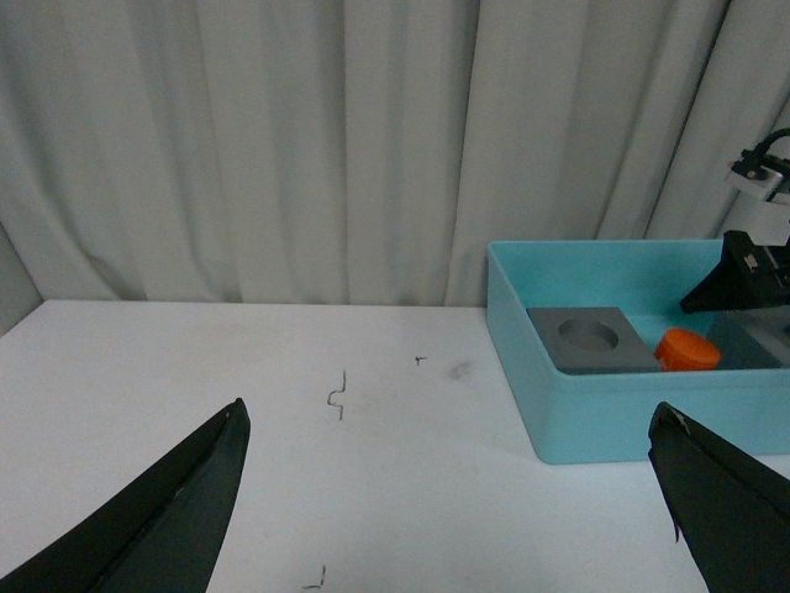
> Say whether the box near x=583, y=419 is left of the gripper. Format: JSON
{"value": false}
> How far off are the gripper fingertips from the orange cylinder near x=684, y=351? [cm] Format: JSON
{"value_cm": 41.0}
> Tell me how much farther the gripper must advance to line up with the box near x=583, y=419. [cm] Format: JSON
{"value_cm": 20.5}
